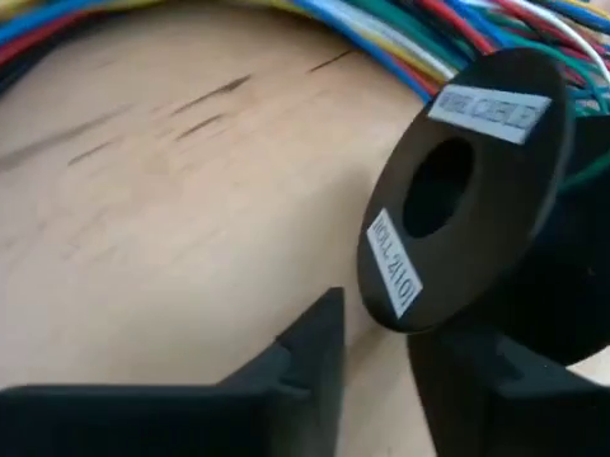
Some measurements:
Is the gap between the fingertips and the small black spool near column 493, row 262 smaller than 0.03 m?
No.

